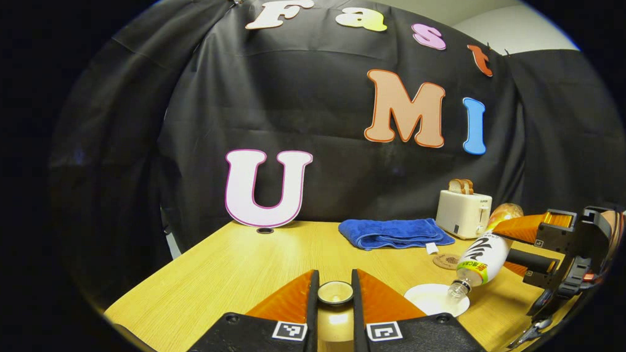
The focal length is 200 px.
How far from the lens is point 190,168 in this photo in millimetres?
582

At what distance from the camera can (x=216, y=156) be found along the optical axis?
629 millimetres

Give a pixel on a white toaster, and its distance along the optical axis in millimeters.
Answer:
[464,213], 468 millimeters

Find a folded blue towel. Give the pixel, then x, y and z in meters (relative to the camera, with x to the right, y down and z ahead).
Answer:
(397, 233), at (0.238, 0.186, 0.505)

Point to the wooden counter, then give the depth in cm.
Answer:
(239, 268), 31.4 cm

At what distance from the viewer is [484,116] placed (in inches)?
24.68

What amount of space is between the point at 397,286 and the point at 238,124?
2.298 feet

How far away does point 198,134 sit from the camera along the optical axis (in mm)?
591

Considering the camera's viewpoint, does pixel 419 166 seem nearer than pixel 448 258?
No

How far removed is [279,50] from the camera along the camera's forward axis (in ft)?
2.081

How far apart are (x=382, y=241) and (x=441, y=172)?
0.447 metres

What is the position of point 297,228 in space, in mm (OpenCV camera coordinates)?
(-52, 188, 607)

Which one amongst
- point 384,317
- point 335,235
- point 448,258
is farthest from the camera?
point 335,235

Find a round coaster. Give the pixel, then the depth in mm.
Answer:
(447,261), 334 mm

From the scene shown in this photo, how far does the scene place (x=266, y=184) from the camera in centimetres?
67.2

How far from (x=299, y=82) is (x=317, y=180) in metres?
0.410

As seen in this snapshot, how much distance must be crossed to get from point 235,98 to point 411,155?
0.697m

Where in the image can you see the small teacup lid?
[336,293]

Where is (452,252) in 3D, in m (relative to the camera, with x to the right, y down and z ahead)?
(0.356, 0.223, 0.380)

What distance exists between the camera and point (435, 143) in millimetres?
660

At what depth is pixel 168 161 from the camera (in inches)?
21.16

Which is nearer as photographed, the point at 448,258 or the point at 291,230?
the point at 448,258
